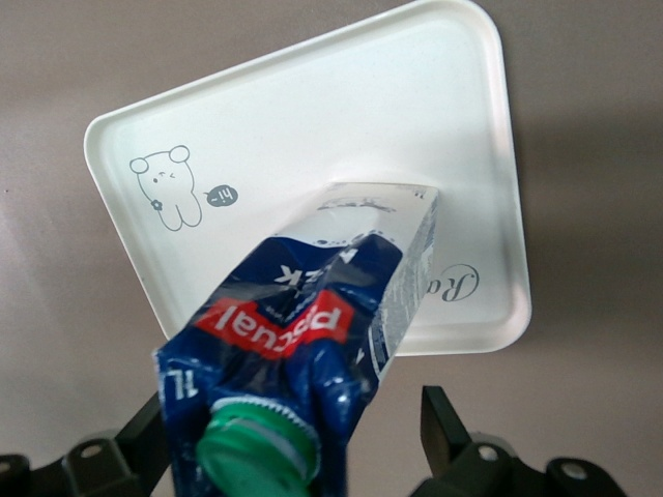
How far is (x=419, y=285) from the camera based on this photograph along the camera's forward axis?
20.1 centimetres

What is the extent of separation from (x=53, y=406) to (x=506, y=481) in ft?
1.93

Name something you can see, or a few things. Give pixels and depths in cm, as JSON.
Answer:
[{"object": "green cap", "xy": [254, 450], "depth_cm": 9.5}, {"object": "tray", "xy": [311, 135], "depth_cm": 26.5}, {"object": "carton", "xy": [342, 290], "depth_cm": 12.3}]

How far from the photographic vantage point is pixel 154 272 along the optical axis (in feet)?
1.17

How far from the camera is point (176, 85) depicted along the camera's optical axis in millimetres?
283

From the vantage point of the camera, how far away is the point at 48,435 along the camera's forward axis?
537 millimetres

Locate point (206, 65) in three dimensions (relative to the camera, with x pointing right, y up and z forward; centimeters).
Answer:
(-8.7, 12.5, 27.1)

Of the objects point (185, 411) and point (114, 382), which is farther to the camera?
point (114, 382)

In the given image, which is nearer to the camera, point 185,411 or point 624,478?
point 185,411

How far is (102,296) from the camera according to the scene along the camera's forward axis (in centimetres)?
39.5

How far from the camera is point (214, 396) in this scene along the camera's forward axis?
0.330 feet

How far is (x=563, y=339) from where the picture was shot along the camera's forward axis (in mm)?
267

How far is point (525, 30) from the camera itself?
20.9 centimetres

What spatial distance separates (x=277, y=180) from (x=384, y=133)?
8.4 cm

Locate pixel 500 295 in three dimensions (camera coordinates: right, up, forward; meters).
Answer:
(0.111, -0.030, 0.266)

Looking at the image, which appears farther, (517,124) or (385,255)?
(517,124)

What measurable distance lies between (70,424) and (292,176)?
0.47m

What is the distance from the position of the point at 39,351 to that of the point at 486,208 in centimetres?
51.2
